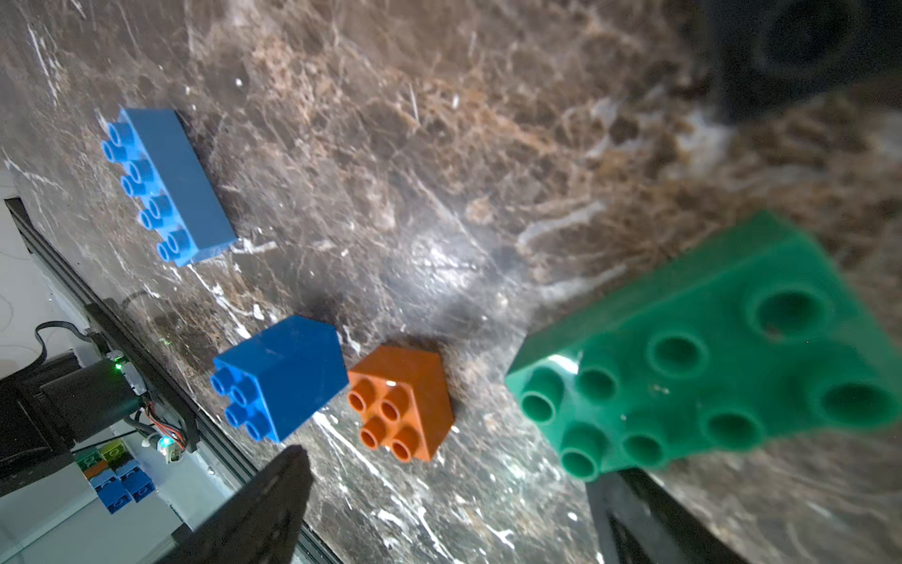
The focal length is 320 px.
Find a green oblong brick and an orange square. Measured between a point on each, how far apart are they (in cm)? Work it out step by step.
Green oblong brick: pixel (708, 352), depth ≈ 5.6 cm
Orange square: pixel (400, 403), depth ≈ 10.7 cm
Gap in the image plane ≈ 6.8 cm
Depth gap = 10.7 - 5.6 = 5.1 cm
Straight-line distance = √(gap in the image plane² + depth gap²) = √(6.8² + 5.1²) = 8.5 cm
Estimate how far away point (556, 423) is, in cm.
8.0
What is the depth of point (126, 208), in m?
0.23
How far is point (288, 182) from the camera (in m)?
0.13
